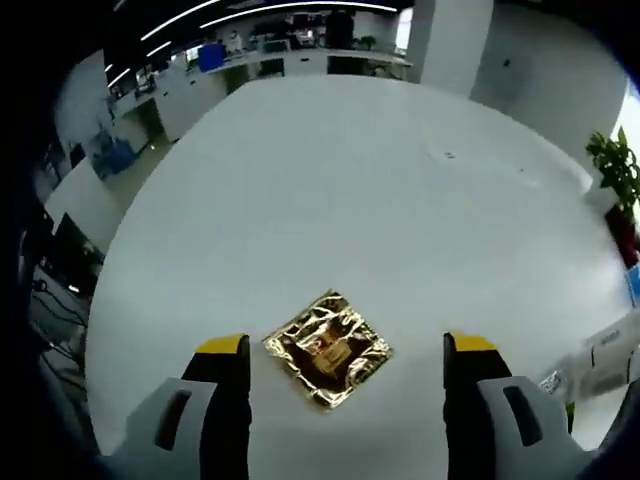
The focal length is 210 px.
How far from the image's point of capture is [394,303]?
149 mm

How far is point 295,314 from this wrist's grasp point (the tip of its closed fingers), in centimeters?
3.4

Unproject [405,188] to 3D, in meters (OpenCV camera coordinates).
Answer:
(0.072, -0.064, 0.220)

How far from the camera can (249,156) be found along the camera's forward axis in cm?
24.7

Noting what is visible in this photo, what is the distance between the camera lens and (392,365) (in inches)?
4.87

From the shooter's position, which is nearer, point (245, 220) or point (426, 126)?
point (245, 220)

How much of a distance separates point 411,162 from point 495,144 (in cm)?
31.6

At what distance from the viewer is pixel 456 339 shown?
0.306ft

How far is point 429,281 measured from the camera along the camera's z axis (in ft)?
0.53

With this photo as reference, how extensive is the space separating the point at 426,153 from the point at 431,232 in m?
0.15

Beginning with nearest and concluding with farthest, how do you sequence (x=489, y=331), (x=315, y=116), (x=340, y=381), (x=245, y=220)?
(x=340, y=381), (x=489, y=331), (x=245, y=220), (x=315, y=116)

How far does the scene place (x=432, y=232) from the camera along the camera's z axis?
0.19 m

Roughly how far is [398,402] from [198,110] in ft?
8.51

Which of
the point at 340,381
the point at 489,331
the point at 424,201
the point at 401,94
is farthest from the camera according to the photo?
the point at 401,94

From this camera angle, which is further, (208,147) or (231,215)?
(208,147)

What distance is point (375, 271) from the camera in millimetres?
163

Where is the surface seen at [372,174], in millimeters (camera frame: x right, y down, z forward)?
(36, -82, 230)

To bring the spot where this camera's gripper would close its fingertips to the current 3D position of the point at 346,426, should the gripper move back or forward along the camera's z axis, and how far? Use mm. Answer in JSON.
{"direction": "back", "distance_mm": 25}

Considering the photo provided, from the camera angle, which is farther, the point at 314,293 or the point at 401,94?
the point at 401,94

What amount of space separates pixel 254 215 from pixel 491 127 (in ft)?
2.20

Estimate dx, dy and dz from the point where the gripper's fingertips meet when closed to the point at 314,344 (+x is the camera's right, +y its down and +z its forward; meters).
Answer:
(-0.014, 0.012, 0.000)

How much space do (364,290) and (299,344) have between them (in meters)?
0.06

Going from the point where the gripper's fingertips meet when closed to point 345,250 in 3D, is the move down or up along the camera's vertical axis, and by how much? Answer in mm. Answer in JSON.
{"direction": "up", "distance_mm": 47}

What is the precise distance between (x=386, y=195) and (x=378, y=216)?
0.03m

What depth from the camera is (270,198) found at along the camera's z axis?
20.2cm

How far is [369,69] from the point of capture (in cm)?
209.6

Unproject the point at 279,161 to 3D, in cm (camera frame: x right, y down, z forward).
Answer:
(-7.6, -10.5, 23.9)
